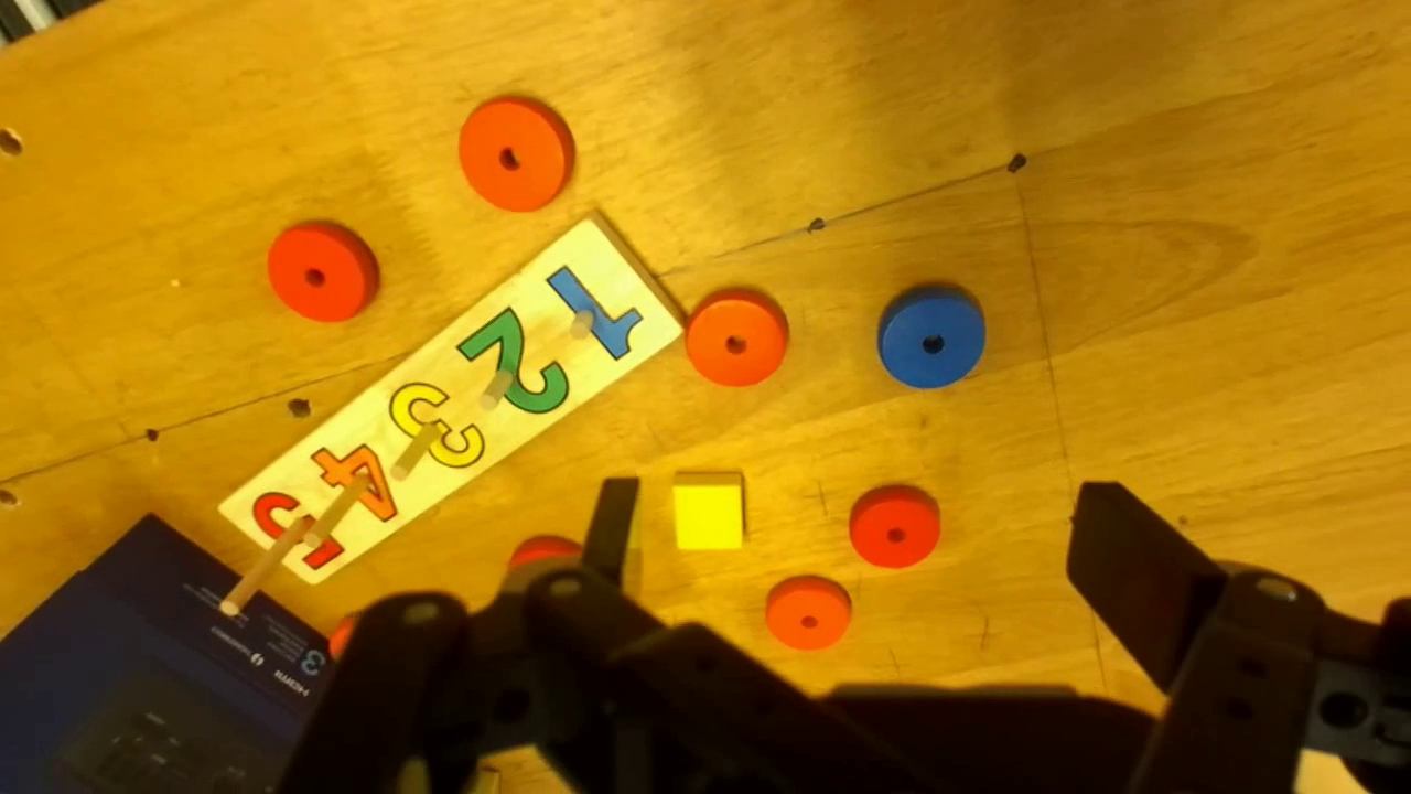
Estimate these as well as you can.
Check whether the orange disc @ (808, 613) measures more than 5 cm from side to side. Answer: No
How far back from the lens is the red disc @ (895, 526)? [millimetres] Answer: Approximately 331 mm
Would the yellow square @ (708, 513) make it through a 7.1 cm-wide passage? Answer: Yes
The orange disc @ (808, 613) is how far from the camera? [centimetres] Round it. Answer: Approximately 36 cm
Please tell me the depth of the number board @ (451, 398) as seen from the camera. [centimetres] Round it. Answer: Approximately 31 cm
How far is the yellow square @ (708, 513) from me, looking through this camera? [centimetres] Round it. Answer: Approximately 33 cm
